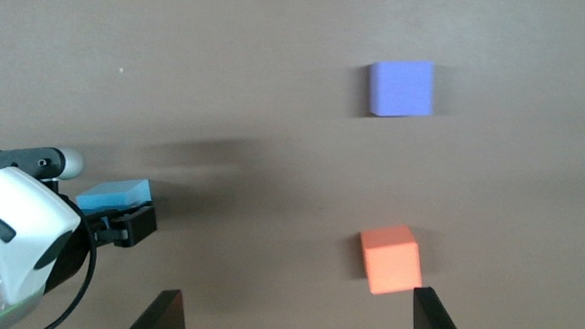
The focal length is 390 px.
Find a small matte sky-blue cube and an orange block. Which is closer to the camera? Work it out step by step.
Small matte sky-blue cube: at (401, 87), depth ≈ 42.7 cm
Orange block: at (390, 248), depth ≈ 47.1 cm
Depths: 42.7 < 47.1
Closer: small matte sky-blue cube
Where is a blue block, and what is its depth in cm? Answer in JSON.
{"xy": [124, 194], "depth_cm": 44.2}
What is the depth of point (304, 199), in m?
0.513
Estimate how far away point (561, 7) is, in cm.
46.8
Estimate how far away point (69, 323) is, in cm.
54.0
